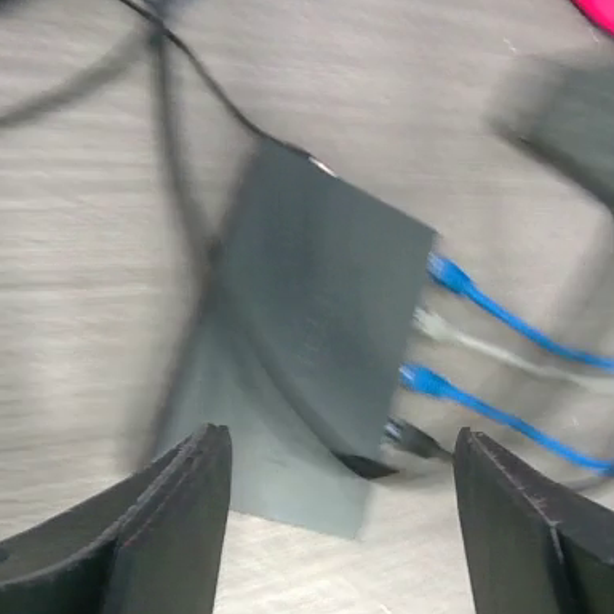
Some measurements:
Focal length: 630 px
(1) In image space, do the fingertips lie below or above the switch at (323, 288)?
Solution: below
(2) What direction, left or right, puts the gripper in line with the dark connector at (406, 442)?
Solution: right
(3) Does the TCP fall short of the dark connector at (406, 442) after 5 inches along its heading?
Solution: no
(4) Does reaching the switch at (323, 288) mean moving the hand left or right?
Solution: left
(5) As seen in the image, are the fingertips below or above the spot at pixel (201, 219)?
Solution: below
